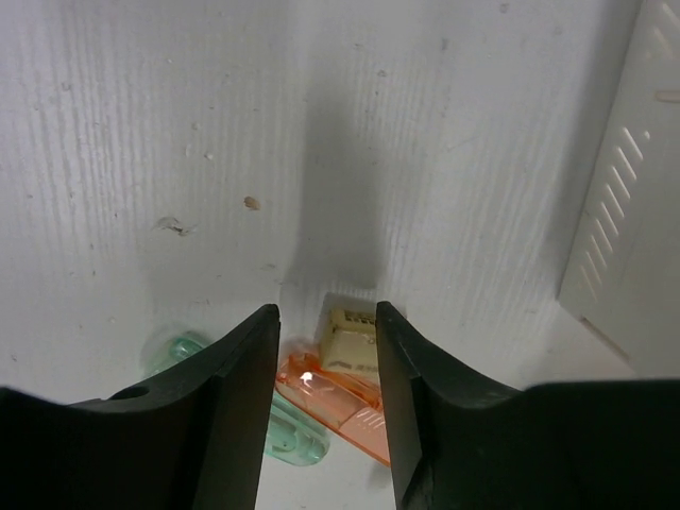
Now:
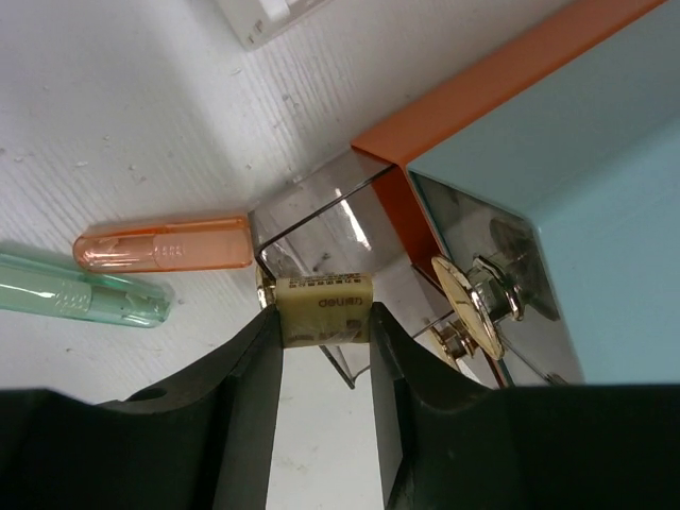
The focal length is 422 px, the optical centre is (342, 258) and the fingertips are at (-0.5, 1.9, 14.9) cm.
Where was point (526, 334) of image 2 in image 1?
out of view
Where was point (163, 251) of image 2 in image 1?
[358, 420]
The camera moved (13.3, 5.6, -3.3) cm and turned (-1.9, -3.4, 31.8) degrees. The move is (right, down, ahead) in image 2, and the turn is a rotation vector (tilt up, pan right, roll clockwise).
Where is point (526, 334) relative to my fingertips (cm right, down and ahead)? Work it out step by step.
Match in image 1: out of view, so can't triangulate
Estimated depth ≈ 13.6 cm
Right of the camera = (x - centre x) · depth / focal length = (526 - 342) · 13.6 / 422 = 5.9 cm
Down from the camera = (y - centre y) · depth / focal length = (334 - 258) · 13.6 / 422 = 2.4 cm
From the fingertips = (right, down, depth) - fingertips = (5.9, 2.4, 13.6) - (-0.5, 1.9, 14.9) = (6.4, 0.5, -1.3) cm
Would the fingertips close on that exact spot? no
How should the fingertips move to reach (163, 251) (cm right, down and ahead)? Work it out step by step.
Match in image 1: (358, 420)
Lens distortion: small
Without the rotation = (358, 420) rotated by (1.9, 3.4, -31.8) degrees = (461, 367)
Shift in x = 461 - 163 = 298 px
Pixels from centre = 461 - 342 = 119 px
Depth = (focal length · move right - pixels from centre · move ahead) / shift = (422 · 13.3 - 119 · (-3.3)) / 298 = (5612.6 - (-392.7)) / 298 = 6005.3 / 298 = 20.2 cm
Right of the camera = (x - centre x) · depth / focal length = (163 - 342) · 20.2 / 422 = -8.6 cm
Down from the camera = (y - centre y) · depth / focal length = (251 - 258) · 20.2 / 422 = -0.3 cm
From the fingertips = (right, down, depth) - fingertips = (-8.6, -0.3, 20.2) - (-0.5, 1.9, 14.9) = (-8.1, -2.2, 5.3) cm
Would the fingertips close on that exact spot? no
